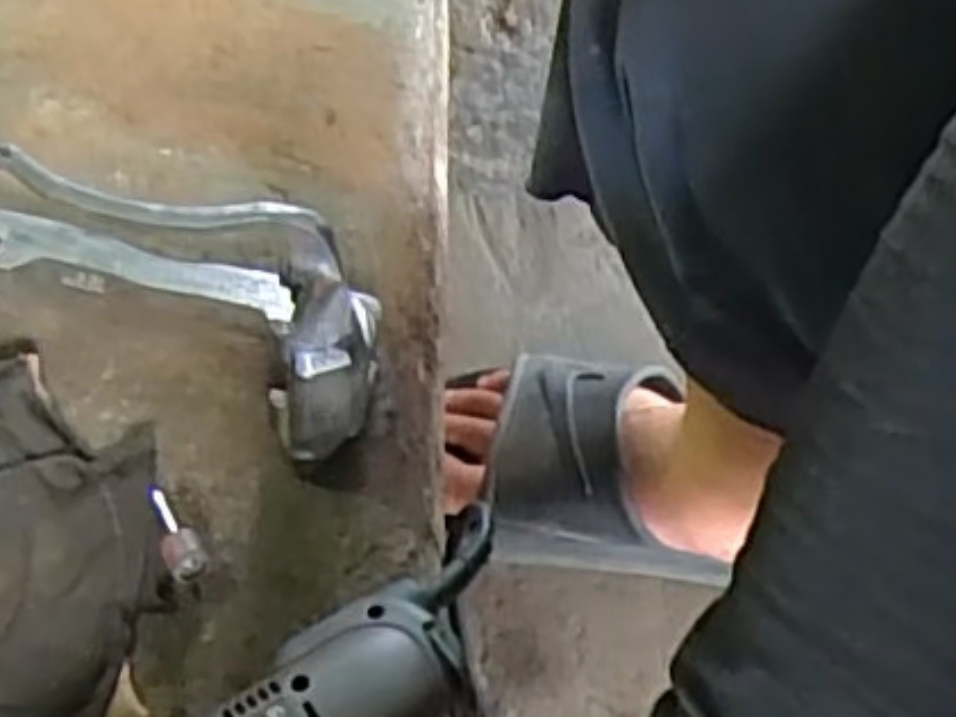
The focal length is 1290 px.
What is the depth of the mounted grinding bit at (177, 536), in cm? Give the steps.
Endpoints: (153, 487), (194, 579)
True size ≈ 3.6 cm
Size in the image = √((194 − 153)² + (579 − 487)²) = 101 px
Depth = focal length × true size ÷ size in the image = 1290 × 3.6 ÷ 101 = 46.0 cm
